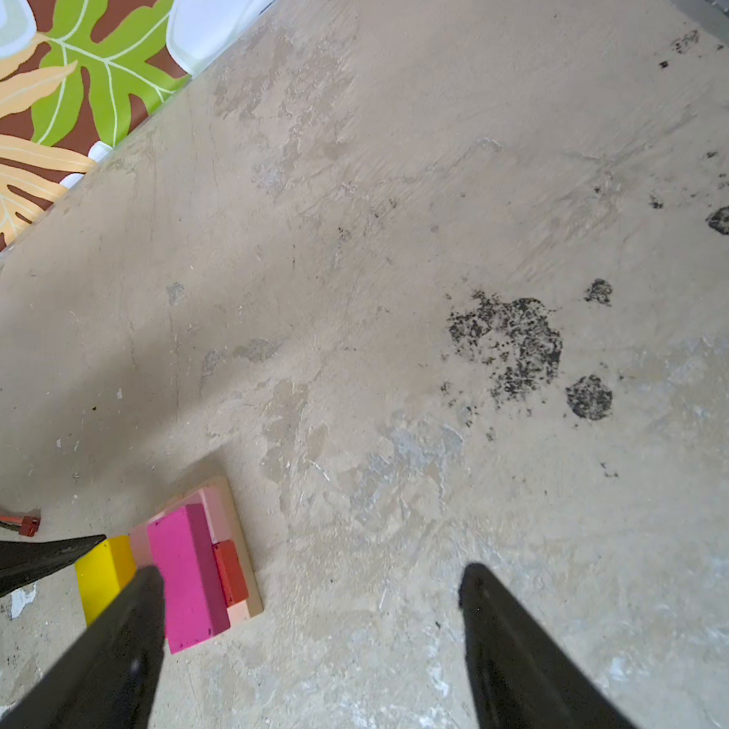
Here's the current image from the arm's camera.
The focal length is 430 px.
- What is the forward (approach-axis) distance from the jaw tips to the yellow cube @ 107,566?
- 3.5 in
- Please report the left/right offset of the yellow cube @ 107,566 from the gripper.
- Left: 4.0 in
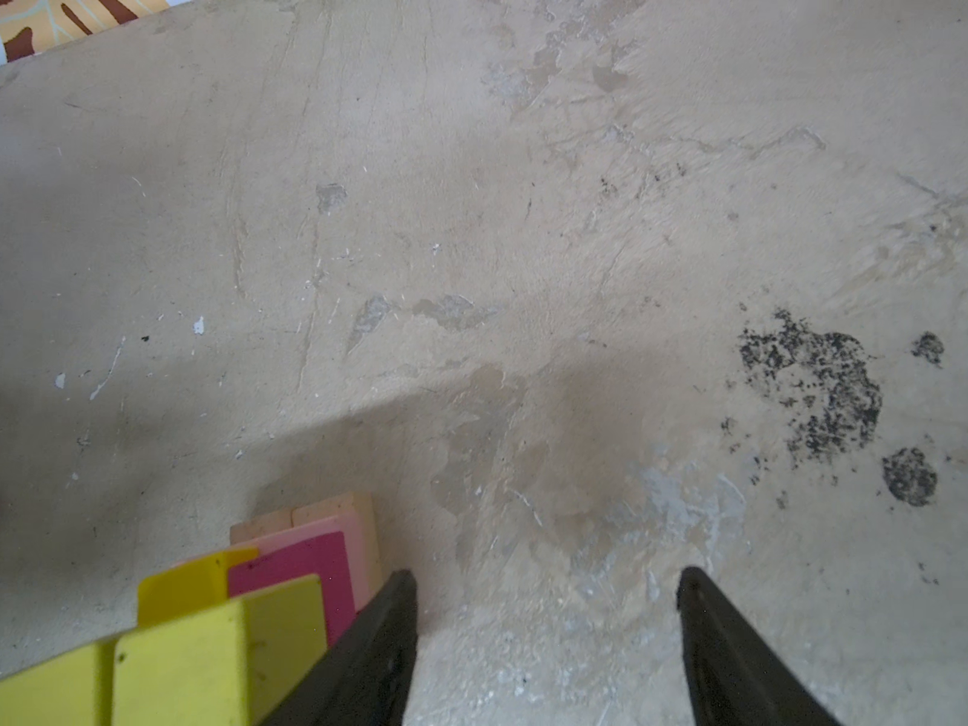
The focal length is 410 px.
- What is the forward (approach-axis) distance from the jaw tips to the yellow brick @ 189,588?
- 0.8 in
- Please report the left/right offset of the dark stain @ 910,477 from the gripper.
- Right: 5.3 in
